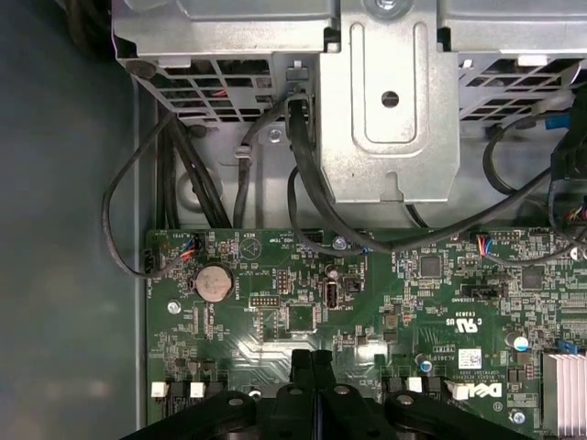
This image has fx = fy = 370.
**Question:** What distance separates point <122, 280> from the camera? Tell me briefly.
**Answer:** The depth at point <122, 280> is 0.184 metres.

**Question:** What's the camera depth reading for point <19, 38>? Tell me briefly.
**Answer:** Point <19, 38> sits 0.115 metres from the camera.

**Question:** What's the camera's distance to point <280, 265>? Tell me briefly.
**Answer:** Point <280, 265> sits 0.207 metres from the camera.

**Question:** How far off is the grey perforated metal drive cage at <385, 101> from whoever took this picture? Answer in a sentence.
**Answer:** The camera is separated from the grey perforated metal drive cage at <385, 101> by 0.126 metres.

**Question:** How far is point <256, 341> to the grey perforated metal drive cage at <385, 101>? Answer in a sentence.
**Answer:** The 3D distance between point <256, 341> and the grey perforated metal drive cage at <385, 101> comes to 0.146 metres.

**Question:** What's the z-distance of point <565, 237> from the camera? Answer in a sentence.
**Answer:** In this image, the depth of point <565, 237> is roughly 0.192 metres.

